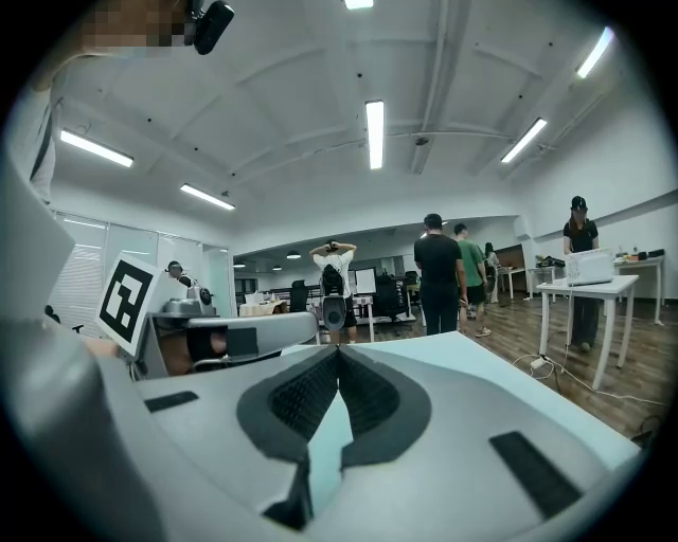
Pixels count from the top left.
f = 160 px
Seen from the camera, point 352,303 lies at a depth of 2.18 m.
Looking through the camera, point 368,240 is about 5.49 m away.
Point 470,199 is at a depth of 2.99 m.
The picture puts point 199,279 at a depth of 3.08 m.
